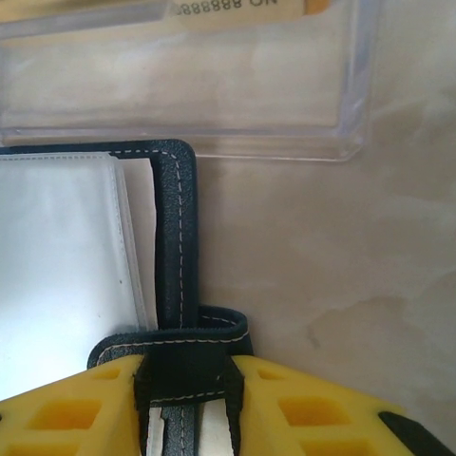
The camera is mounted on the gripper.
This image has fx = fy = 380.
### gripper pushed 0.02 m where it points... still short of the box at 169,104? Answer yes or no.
Yes.

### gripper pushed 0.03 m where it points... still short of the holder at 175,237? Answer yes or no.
No.

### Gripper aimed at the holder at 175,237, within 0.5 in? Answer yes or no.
No.

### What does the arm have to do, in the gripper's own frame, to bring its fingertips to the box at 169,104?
Left: 0.005 m, up: 0.060 m, forward: 0.032 m.

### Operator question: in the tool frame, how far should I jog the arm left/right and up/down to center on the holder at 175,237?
Left: 0.004 m, up: 0.032 m.

